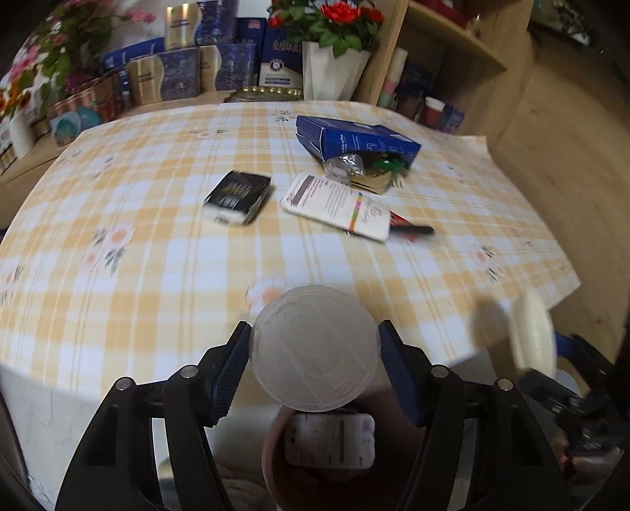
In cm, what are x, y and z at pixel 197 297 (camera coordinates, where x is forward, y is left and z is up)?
(17.0, 8.9, -2.8)

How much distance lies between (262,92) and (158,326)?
2.318 ft

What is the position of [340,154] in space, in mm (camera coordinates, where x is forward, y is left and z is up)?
(259, -31, 123)

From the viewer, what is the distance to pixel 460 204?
0.34 meters

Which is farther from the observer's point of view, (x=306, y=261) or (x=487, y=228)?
(x=487, y=228)

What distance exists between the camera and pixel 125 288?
0.518ft

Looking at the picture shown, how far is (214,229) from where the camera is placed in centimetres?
21.2

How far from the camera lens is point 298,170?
0.29 m

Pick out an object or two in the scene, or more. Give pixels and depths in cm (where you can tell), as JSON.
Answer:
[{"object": "black tissue pack", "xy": [238, 197], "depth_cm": 21.5}, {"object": "white labelled packet", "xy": [330, 440]}, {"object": "clear round plastic lid", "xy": [315, 348]}, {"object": "white printed card", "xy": [339, 206], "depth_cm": 23.6}, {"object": "brown trash bin", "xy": [272, 468]}, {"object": "blue coffee box", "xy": [354, 142], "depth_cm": 25.0}]

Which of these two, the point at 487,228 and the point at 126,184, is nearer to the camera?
the point at 126,184

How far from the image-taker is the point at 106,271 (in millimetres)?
161

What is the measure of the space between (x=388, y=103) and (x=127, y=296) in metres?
0.72

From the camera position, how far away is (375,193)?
0.960 ft

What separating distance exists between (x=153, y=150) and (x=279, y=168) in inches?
8.18

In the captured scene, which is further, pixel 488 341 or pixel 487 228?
pixel 487 228

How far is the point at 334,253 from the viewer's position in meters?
0.22

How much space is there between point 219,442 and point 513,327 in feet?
1.03

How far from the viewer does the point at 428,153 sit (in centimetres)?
43.7
